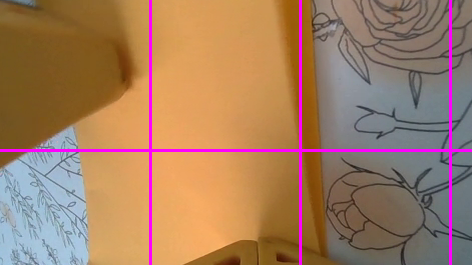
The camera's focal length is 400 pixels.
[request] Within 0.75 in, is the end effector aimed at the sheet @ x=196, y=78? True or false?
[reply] false
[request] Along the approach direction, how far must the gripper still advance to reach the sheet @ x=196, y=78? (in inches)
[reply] 0.6
